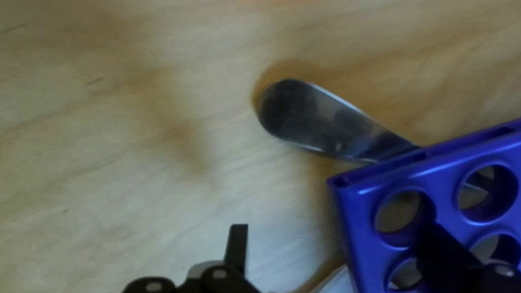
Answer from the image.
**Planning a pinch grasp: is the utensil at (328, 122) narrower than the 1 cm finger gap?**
No.

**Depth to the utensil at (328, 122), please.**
~16.2 cm.

